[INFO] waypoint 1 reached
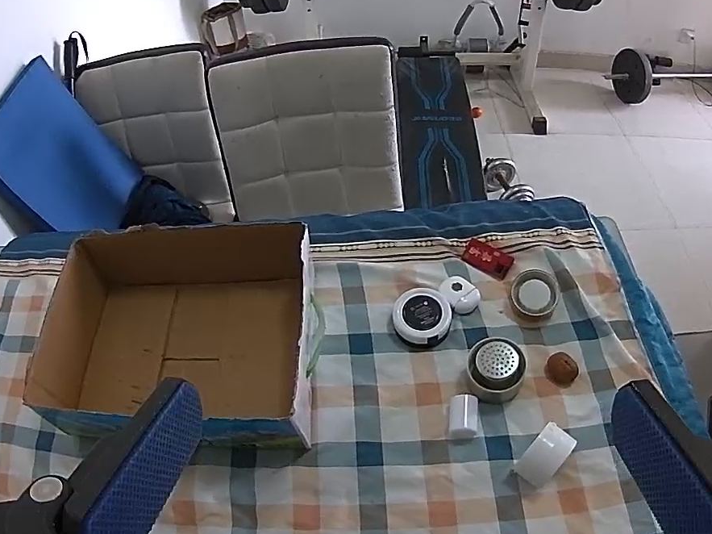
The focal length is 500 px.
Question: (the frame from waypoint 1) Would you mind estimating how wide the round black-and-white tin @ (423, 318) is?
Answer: 8.0 cm

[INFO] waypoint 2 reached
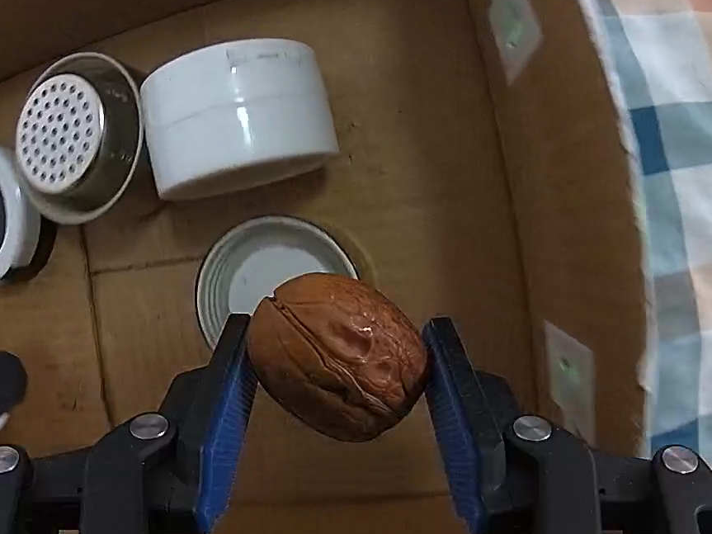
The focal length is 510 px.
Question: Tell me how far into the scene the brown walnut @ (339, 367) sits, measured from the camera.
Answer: 9.7 cm

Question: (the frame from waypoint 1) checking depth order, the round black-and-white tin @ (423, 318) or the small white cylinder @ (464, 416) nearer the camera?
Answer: The small white cylinder

